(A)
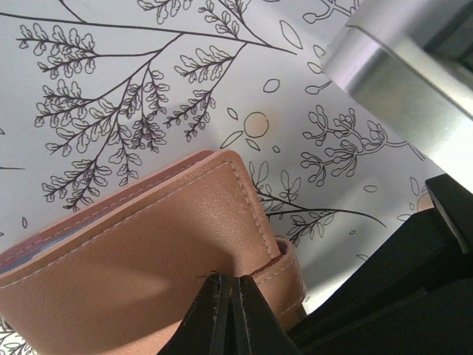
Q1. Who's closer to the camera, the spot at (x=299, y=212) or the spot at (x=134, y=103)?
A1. spot at (x=134, y=103)

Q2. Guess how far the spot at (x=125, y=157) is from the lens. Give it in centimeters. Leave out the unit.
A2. 9.7

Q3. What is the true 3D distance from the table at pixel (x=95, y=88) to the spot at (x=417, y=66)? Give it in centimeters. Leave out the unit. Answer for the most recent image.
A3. 7.9

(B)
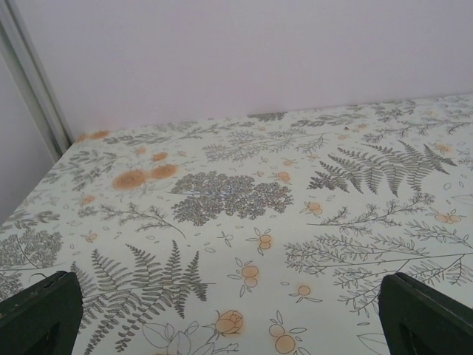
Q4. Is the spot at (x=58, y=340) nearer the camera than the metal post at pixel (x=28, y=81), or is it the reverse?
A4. spot at (x=58, y=340)

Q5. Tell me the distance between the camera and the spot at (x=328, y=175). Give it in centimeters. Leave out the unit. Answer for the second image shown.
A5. 34.2

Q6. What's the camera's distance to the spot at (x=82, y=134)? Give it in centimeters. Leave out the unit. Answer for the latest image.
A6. 49.9

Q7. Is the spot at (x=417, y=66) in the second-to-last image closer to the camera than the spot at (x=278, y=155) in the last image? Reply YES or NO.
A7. YES

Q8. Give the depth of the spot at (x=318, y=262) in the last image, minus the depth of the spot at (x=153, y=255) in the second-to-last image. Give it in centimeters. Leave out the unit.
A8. 16.2

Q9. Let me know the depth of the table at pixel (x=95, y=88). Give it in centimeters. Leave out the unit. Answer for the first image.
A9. 8.9

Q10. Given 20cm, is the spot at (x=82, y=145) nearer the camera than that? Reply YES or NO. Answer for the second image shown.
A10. NO

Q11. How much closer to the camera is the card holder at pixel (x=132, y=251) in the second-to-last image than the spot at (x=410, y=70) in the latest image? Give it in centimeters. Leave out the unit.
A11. 37.0

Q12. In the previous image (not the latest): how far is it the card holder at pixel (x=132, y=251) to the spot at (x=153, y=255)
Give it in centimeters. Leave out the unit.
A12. 0.6

